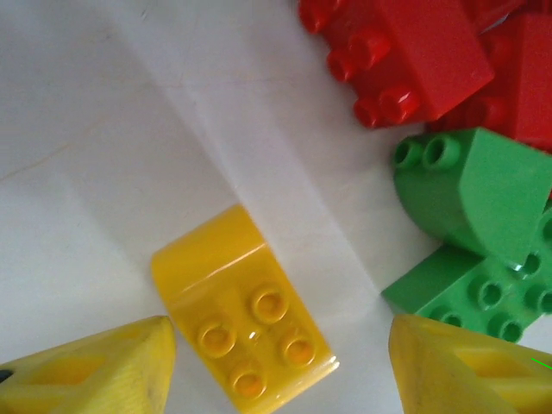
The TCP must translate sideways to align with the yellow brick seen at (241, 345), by 1.0 centimetres to the left.
